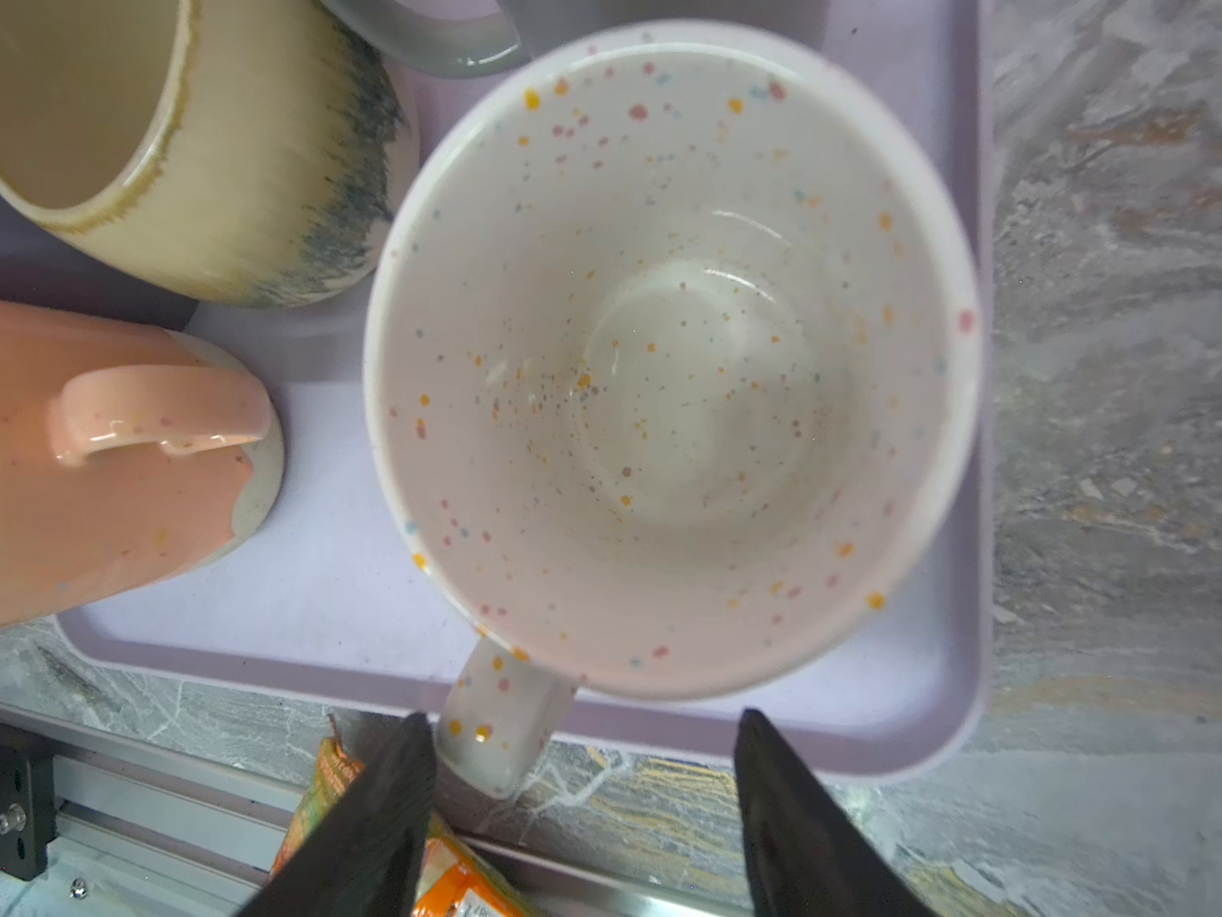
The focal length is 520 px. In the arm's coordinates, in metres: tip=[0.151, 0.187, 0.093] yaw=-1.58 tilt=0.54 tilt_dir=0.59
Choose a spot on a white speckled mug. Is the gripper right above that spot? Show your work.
White speckled mug: pixel (675, 341)
Where the gripper would land: (654, 600)
Gap right in the picture: about 0.010 m
Gap up in the picture: about 0.077 m
Picture right, in the arm's axes = (cos(yaw), sin(yaw)) = (cos(-1.58), sin(-1.58)) = (-0.009, -1.000)
Picture up, in the arm's axes = (-sin(yaw), cos(yaw)) = (1.000, -0.009)
Move = gap right * picture right + gap up * picture up = 0.010 * (-0.009, -1.000) + 0.077 * (1.000, -0.009) = (0.077, -0.011) m
Goal = tip + move = (0.151, 0.187) + (0.077, -0.011) = (0.228, 0.176) m
Length of the move = sqrt(0.077^2 + (-0.011)^2) = 0.078 m
Lined up (within 0.02 m)? 0.078 >= 0.02, so no
